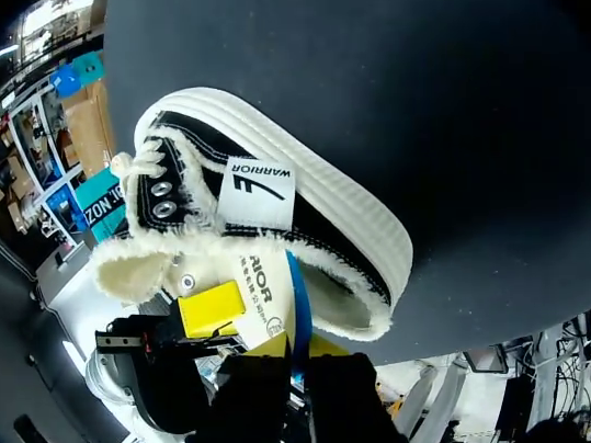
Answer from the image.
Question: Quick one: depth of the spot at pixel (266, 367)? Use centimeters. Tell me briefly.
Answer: The distance from the camera to the spot at pixel (266, 367) is 6.5 centimeters.

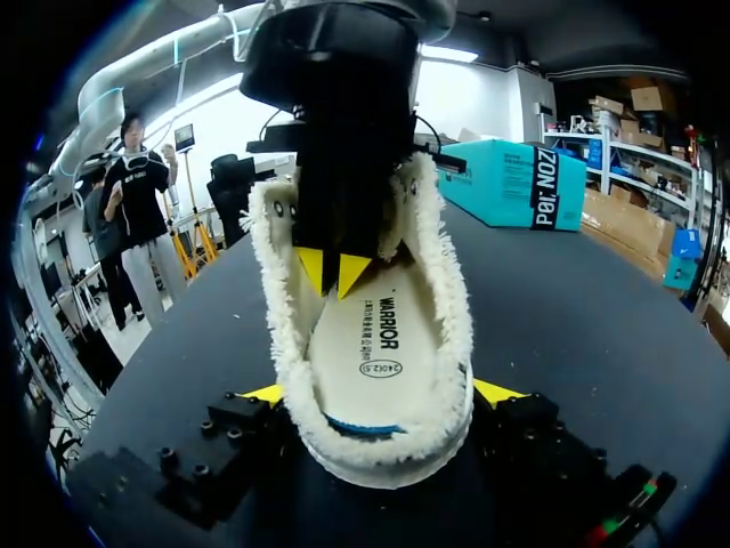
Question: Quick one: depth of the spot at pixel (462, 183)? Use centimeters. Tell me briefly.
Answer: The distance from the camera to the spot at pixel (462, 183) is 44.0 centimeters.

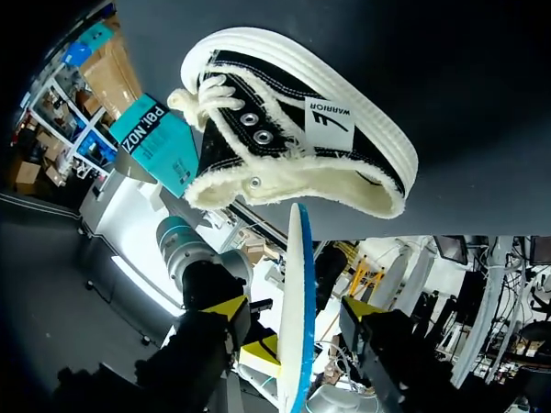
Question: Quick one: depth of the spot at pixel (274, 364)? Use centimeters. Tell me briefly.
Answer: The distance from the camera to the spot at pixel (274, 364) is 12.3 centimeters.

